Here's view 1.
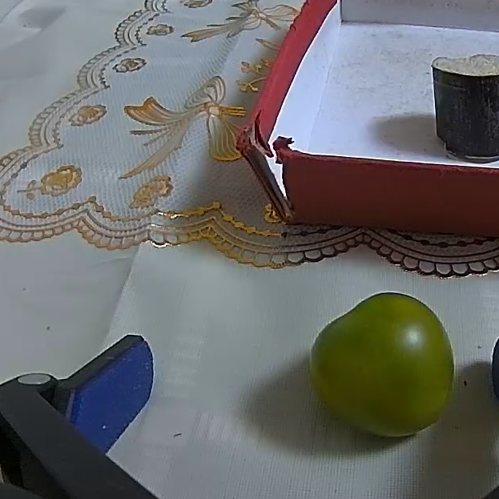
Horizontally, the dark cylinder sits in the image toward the right.
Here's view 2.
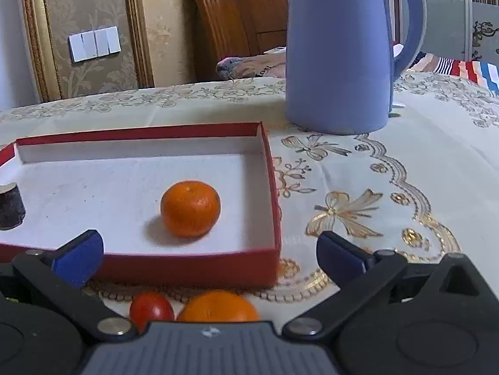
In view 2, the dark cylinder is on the left.
